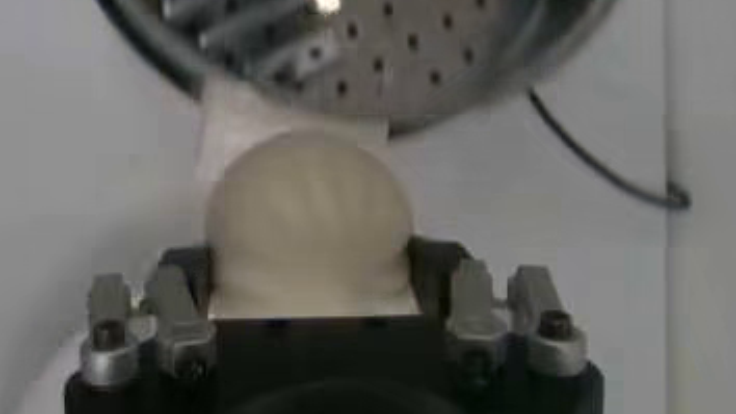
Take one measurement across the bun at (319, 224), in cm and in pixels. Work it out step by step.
Physical span ≈ 7.0 cm
Edges: (208, 227), (412, 222)
Apparent span = √((412 - 208)² + (227 - 222)²) = 204 px
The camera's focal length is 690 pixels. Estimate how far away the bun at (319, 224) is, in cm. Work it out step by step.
Depth = focal length × physical span / apparent span = 690 × 7.0 / 204 = 23.7 cm
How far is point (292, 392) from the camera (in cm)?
13.9
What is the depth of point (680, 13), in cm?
58.4
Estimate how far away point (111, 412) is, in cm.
13.8
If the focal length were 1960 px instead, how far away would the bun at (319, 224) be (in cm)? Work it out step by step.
Depth = focal length × physical span / apparent span = 1960 × 7.0 / 204 = 67.3 cm
